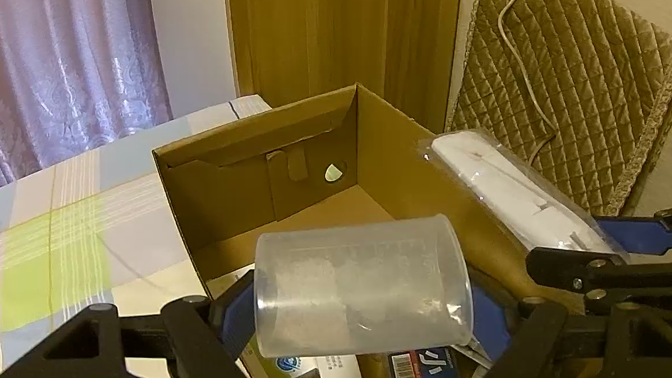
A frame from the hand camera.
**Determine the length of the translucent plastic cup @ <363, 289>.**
Around 0.066 m

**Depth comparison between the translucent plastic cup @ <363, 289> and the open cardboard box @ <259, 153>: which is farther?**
The open cardboard box

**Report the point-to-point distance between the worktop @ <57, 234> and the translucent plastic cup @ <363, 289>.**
Around 0.464 m

